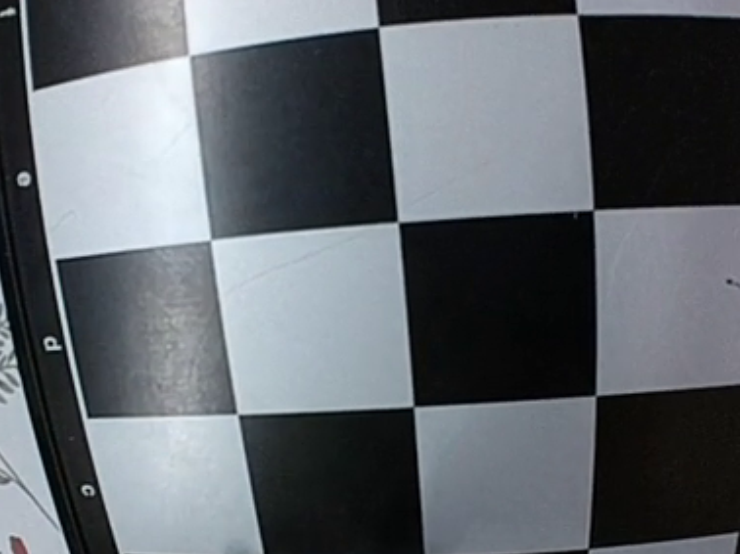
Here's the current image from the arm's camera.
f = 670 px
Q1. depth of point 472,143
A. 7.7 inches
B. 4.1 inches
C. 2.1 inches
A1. B

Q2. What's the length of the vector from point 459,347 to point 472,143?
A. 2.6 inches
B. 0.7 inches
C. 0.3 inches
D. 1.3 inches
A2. D

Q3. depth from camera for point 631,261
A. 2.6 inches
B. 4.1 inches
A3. B

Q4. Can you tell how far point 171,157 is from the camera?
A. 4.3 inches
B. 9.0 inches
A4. A

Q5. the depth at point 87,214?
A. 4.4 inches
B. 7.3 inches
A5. A

